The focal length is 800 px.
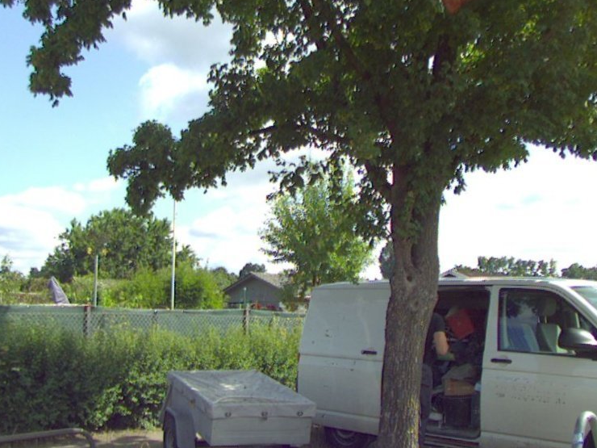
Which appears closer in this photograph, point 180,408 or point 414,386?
point 414,386

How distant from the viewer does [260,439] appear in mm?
7000

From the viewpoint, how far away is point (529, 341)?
8228 mm

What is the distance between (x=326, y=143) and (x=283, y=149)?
1.32ft

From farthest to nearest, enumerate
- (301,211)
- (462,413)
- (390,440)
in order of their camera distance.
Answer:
(301,211), (462,413), (390,440)

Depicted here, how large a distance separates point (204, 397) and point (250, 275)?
2428 cm

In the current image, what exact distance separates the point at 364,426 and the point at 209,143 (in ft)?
11.5

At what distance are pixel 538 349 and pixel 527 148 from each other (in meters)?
1.97

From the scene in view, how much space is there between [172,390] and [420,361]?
248cm

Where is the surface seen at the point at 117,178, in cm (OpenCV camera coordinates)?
(-201, -49, 882)

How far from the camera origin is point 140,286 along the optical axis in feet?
68.4

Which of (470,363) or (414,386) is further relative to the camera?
(470,363)

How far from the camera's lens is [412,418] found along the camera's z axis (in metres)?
8.10

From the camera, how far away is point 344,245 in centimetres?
652

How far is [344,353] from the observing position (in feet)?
29.2

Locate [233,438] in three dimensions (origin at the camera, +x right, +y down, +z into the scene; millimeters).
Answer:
(-562, 1809, 6900)

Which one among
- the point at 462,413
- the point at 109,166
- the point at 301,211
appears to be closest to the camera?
the point at 462,413

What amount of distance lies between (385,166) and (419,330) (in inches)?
54.4

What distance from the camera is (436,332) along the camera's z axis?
7904 mm

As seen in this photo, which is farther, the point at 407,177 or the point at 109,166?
the point at 109,166

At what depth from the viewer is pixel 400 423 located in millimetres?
6582

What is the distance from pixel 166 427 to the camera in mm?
7731

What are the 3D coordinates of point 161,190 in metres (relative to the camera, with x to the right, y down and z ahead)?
(-1.58, -0.38, 9.19)
